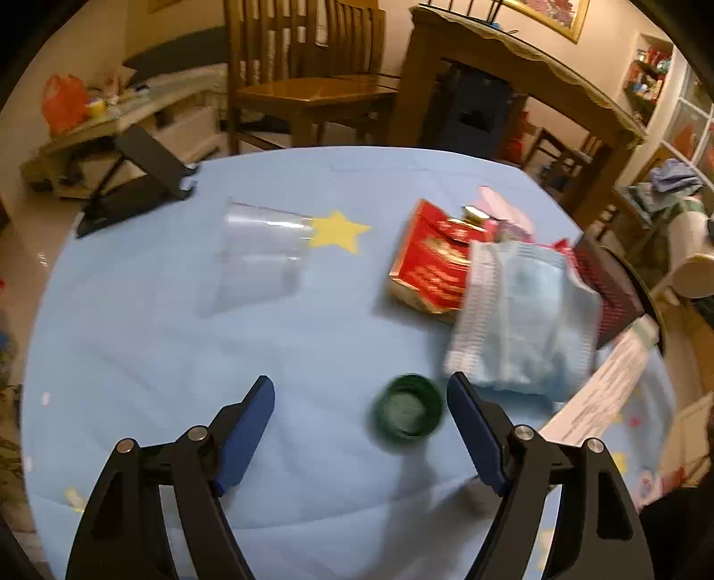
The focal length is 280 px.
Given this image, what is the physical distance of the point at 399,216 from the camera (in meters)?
0.210

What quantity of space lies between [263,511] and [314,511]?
0.022 m

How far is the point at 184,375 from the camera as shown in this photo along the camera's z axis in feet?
0.381

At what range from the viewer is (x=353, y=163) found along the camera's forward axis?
25.0 cm

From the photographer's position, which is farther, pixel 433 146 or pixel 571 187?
pixel 433 146

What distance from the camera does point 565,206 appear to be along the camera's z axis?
76.9 cm

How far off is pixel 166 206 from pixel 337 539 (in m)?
0.268

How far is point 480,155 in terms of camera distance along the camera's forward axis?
1.183 meters

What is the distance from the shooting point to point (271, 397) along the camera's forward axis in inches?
4.46

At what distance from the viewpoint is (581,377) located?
4.28 inches

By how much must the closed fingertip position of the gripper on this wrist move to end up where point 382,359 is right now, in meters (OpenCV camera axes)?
(0.012, -0.008, 0.009)

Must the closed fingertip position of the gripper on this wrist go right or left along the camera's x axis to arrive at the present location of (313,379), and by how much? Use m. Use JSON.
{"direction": "left", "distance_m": 0.022}

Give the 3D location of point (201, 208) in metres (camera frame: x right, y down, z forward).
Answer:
(-0.130, -0.082, 0.188)

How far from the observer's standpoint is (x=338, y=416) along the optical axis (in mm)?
120

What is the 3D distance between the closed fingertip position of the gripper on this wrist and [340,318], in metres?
0.036

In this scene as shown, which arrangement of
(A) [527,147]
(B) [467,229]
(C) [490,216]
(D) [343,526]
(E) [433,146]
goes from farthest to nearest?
(A) [527,147], (E) [433,146], (C) [490,216], (B) [467,229], (D) [343,526]

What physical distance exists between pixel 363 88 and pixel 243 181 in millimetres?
731

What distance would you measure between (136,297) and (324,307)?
12.7 centimetres

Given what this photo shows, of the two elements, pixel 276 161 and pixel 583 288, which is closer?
pixel 583 288

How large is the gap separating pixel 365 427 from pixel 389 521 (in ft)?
0.157

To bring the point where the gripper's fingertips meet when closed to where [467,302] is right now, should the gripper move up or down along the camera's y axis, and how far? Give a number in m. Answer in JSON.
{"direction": "up", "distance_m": 0.038}

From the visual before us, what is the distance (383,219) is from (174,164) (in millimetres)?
214

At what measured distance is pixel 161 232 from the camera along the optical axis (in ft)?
0.552

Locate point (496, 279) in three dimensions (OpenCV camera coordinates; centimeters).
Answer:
(7.2, -1.5, 13.1)

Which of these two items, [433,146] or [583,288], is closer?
[583,288]

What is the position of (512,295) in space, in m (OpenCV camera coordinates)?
(0.079, -0.007, 0.126)

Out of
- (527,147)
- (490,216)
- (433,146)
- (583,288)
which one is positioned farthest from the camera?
(527,147)
